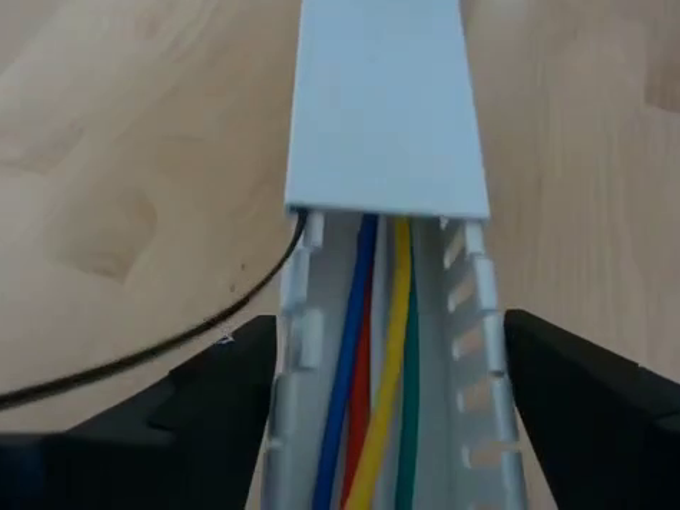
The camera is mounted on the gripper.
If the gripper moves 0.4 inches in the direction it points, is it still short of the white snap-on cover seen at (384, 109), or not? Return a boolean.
True
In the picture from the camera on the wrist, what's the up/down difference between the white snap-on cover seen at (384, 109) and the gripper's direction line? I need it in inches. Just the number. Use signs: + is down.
-2.0
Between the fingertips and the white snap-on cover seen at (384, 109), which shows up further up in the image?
The white snap-on cover seen at (384, 109)
